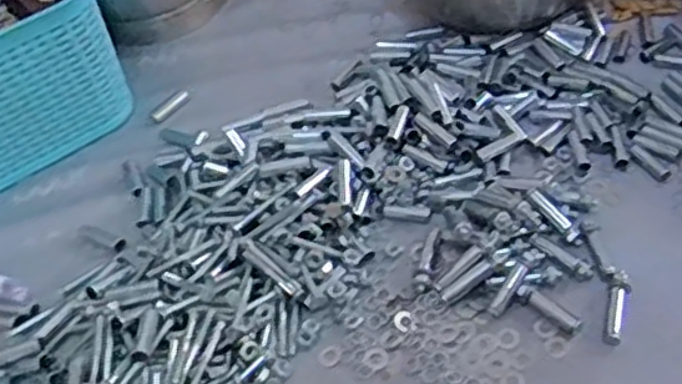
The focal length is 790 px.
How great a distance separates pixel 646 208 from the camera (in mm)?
585

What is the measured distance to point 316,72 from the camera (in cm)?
76.1

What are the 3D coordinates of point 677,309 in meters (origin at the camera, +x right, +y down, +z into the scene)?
(0.234, 0.083, 0.523)

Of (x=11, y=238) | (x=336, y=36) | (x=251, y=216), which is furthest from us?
(x=336, y=36)

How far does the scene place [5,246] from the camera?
692 mm

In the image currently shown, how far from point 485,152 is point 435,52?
140 mm

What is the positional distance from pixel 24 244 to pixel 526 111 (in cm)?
42.4

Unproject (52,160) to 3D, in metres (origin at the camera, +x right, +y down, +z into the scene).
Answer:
(-0.248, -0.029, 0.757)

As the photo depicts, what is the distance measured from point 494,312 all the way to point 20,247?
385 mm

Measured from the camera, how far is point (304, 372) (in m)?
0.555

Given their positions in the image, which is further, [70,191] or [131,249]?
[70,191]

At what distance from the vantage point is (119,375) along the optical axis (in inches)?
21.89

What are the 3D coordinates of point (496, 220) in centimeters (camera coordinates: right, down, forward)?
(11.5, 2.1, 57.4)

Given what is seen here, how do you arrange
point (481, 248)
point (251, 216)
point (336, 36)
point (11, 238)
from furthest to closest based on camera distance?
point (336, 36) → point (11, 238) → point (251, 216) → point (481, 248)

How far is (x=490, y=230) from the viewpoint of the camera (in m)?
0.576

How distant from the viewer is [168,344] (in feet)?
1.857

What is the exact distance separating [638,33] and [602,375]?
1.232 feet

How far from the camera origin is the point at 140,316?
1.886ft

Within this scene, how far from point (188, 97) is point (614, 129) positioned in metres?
0.392

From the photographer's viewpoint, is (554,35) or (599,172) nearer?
(599,172)

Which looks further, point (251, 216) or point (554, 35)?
point (554, 35)

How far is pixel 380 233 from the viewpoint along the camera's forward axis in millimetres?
620
